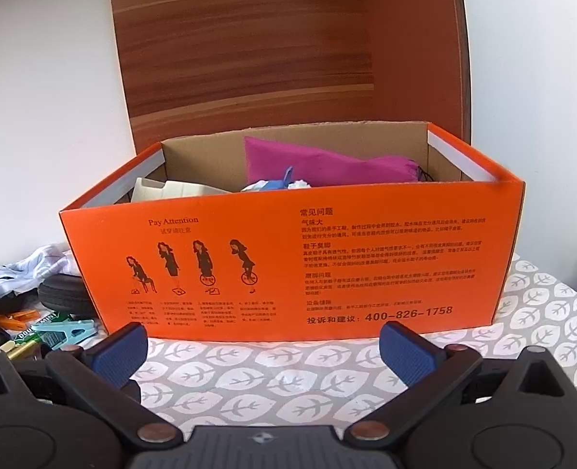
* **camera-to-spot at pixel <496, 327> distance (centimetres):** 21.1
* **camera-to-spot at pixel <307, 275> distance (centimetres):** 20.5
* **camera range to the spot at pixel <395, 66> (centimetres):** 39.1
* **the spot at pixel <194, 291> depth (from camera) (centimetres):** 21.4
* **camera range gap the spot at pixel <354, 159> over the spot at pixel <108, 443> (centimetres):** 24.6
